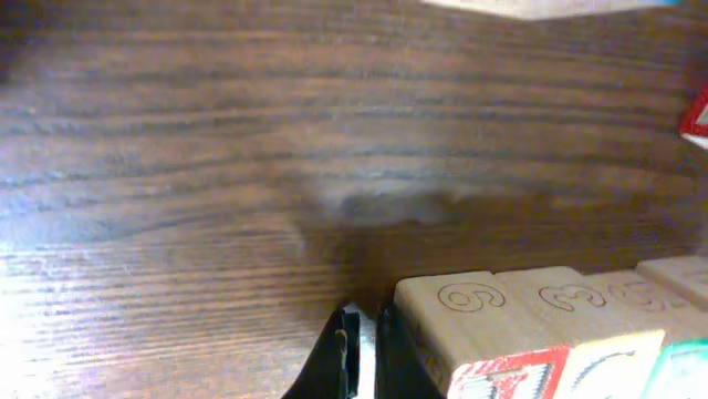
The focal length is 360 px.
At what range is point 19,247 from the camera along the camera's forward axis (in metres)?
0.069

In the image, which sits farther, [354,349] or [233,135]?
[354,349]

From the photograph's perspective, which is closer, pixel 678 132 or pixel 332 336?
pixel 332 336

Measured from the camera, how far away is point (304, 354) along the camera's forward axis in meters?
0.098

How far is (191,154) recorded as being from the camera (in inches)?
2.83

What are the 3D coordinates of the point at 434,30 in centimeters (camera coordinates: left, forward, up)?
(-1.7, 7.6, 3.6)

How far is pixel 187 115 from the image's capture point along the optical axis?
6.9 cm

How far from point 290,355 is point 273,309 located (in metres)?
0.016

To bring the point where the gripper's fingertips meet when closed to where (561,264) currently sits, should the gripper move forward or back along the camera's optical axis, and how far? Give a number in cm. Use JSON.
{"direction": "forward", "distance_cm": 1.8}

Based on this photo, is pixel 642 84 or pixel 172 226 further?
pixel 642 84

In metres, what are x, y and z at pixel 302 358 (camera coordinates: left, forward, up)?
(0.014, 0.098, -0.043)

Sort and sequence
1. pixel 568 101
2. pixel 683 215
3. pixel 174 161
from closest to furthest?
pixel 174 161 < pixel 568 101 < pixel 683 215

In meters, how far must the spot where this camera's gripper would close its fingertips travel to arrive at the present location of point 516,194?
0.057

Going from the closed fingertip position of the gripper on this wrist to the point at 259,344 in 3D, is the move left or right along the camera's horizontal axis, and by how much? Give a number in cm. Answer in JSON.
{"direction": "left", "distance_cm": 2.4}

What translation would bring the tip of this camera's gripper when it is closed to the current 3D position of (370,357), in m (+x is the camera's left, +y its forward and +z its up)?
(-0.006, 0.009, -0.012)

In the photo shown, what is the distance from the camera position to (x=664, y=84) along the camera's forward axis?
99 mm

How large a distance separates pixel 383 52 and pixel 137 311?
0.258ft

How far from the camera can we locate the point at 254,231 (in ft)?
0.267

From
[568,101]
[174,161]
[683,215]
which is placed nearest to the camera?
[174,161]

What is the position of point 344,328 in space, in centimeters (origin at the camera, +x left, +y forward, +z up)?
(0.2, 8.8, -3.2)

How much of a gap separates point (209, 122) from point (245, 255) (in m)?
0.031

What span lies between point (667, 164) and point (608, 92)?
1.50 inches

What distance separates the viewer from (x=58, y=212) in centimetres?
6.9

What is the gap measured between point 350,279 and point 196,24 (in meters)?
0.066

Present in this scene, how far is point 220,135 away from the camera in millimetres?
72

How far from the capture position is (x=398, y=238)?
9.3 centimetres

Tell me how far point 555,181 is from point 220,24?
3.63 inches
